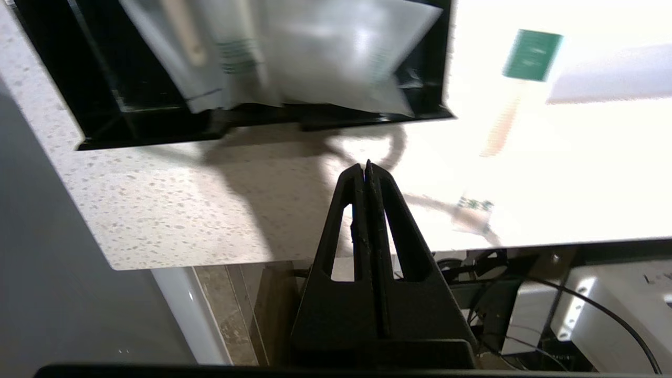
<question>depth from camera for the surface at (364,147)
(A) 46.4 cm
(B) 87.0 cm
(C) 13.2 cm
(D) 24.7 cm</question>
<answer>(D)</answer>
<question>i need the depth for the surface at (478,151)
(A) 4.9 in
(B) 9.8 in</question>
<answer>(B)</answer>
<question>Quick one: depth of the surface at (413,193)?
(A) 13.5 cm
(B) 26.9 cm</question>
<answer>(B)</answer>
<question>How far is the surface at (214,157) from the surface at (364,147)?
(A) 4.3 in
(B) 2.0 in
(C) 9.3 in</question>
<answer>(A)</answer>
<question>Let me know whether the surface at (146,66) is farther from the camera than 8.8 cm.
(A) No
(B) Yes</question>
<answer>(B)</answer>
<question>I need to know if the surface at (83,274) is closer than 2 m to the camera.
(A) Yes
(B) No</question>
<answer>(A)</answer>
